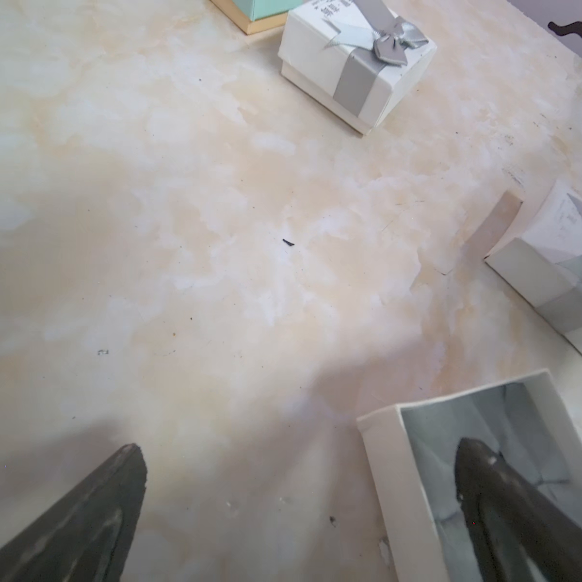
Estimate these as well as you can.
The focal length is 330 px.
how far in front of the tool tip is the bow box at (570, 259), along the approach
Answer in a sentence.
Depth-wise, along the approach, the bow box at (570, 259) lies in front of the fingers by 95 millimeters.
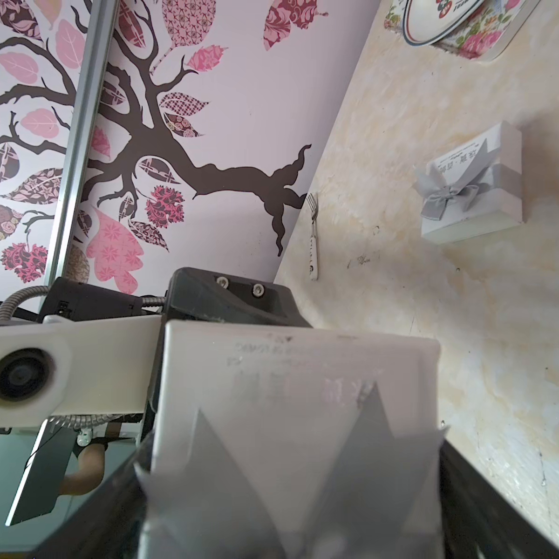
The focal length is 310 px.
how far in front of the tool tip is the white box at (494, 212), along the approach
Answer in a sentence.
Depth-wise, along the approach, the white box at (494, 212) lies in front of the fingers by 163 millimeters.
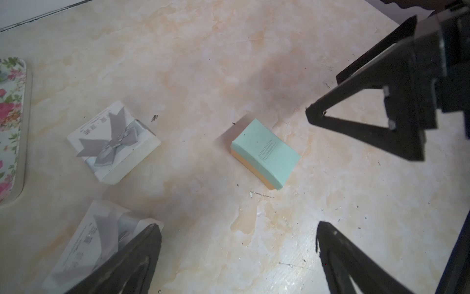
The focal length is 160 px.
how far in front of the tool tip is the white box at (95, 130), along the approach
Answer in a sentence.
Depth-wise, along the approach, the white box at (95, 130) lies in front of the fingers by 123 millimeters.
